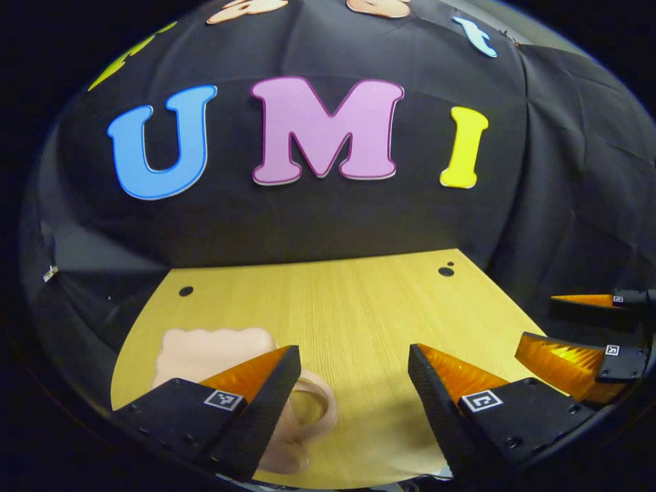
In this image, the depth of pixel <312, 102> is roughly 15.0 in.
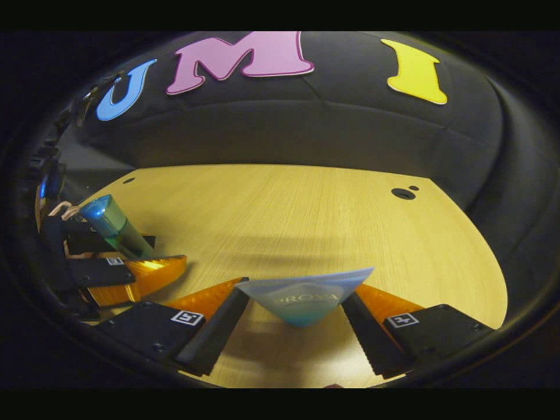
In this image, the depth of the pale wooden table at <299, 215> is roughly 10.7 in.
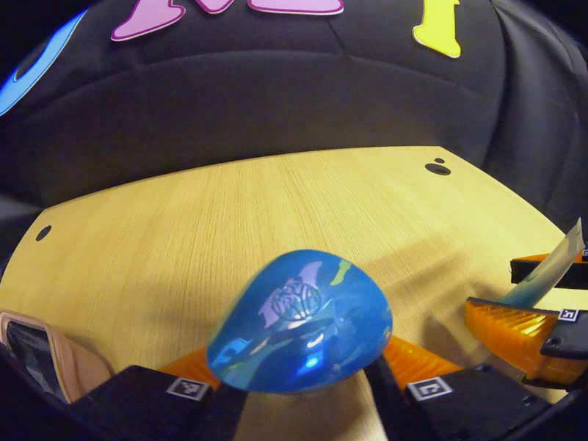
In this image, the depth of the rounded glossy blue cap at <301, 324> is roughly 3.1 in.
